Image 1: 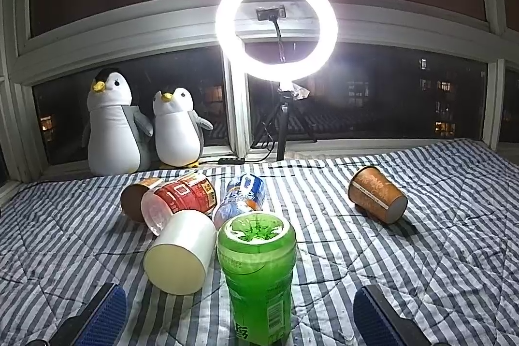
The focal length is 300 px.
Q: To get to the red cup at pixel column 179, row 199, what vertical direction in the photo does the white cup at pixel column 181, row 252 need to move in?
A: up
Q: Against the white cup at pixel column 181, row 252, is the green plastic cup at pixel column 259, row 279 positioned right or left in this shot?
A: right
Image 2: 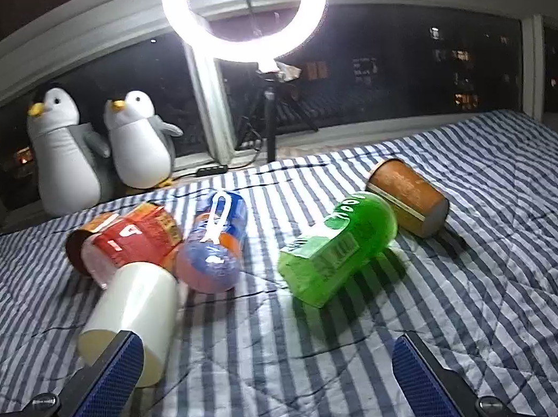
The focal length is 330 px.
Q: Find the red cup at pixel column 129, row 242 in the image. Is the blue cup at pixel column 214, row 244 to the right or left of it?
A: right
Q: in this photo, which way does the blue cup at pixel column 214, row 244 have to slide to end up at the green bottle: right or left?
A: right
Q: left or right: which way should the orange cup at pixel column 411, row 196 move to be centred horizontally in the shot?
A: left
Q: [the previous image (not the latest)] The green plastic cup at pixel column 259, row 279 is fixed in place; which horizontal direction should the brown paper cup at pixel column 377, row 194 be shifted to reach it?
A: left
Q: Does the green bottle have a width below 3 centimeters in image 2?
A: No
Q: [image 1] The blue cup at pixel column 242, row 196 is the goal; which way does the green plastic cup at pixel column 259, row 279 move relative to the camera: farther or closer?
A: farther
